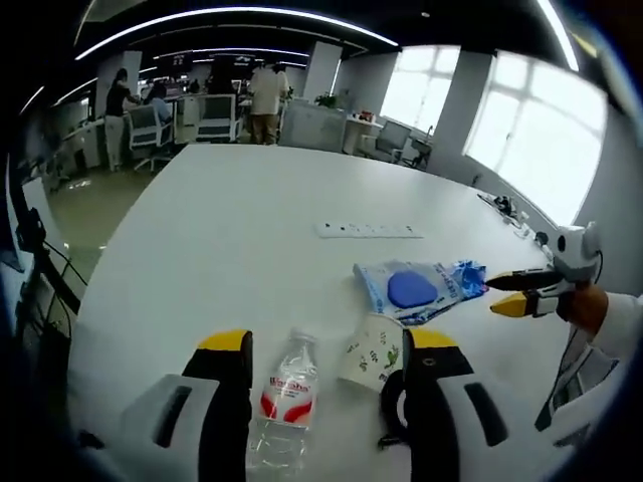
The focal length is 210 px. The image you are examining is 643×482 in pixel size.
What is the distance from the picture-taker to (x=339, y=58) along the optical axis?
4.149 metres

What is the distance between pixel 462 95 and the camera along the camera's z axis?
6.553 feet

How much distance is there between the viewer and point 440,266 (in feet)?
1.313

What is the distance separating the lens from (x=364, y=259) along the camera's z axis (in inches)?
15.52

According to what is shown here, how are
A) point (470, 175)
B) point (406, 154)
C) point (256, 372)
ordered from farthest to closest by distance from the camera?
point (406, 154), point (470, 175), point (256, 372)

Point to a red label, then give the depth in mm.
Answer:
(283, 402), 138 mm

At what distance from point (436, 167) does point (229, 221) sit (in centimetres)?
310.7

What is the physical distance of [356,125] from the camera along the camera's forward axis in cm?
304.7

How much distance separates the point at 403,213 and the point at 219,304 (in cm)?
53.0

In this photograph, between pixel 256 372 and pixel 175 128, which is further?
pixel 175 128

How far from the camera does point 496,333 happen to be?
30.3cm

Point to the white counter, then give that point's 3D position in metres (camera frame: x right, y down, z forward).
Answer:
[222, 231], at (-0.198, -0.014, 0.362)

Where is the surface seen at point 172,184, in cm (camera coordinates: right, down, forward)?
(-42.3, -14.8, 44.6)

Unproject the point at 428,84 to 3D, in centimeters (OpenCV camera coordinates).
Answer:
(171.9, -264.5, 260.8)

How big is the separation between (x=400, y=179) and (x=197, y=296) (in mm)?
865

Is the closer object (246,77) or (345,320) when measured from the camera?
(345,320)

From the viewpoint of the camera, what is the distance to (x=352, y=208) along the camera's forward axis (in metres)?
0.539

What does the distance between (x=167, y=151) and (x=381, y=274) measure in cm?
302.4

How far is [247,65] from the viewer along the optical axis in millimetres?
2111
